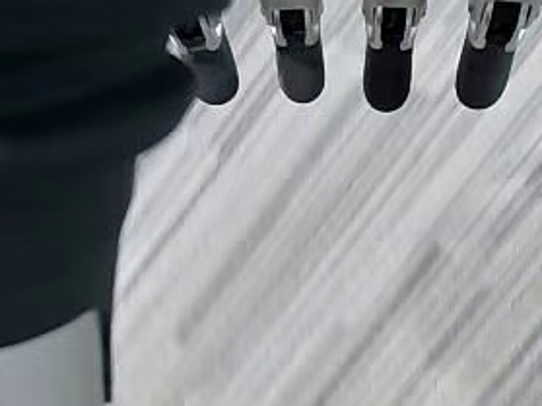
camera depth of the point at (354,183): 743 mm
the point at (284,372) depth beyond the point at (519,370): 138 mm
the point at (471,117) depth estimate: 687 mm
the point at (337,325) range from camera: 708 mm
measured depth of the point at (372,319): 687 mm
